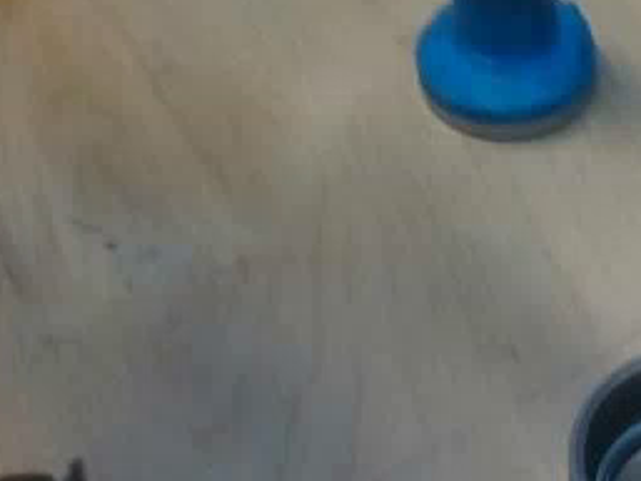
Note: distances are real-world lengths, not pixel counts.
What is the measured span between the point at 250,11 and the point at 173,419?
0.476 feet

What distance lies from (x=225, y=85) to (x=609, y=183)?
0.12 metres

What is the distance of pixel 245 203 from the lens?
416mm

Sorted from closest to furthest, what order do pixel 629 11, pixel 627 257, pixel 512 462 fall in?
pixel 512 462 → pixel 627 257 → pixel 629 11

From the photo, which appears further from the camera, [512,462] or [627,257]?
[627,257]

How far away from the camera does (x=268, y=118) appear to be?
17.15 inches

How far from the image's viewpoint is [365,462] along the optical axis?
14.17 inches

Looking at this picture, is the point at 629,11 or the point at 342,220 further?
the point at 629,11

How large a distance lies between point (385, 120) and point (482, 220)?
0.05m

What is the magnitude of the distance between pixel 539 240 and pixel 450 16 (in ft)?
0.24

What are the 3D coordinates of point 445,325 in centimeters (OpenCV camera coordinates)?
(3.1, 2.1, 38.2)

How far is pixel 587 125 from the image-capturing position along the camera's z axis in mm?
418

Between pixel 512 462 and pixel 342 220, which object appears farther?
pixel 342 220

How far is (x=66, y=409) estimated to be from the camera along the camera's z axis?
38.1 cm

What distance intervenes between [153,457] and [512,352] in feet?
0.29

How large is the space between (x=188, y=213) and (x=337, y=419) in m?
0.08

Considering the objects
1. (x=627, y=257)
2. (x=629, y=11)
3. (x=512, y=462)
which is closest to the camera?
(x=512, y=462)

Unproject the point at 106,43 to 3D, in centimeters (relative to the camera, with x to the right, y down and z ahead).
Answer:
(-6.3, -5.9, 46.3)

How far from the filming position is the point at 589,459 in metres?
0.32

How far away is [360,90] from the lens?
1.436 ft

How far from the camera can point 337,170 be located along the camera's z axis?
0.42 metres

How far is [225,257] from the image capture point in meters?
0.41

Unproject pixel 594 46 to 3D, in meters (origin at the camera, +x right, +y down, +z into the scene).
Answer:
(0.077, -0.055, 0.421)
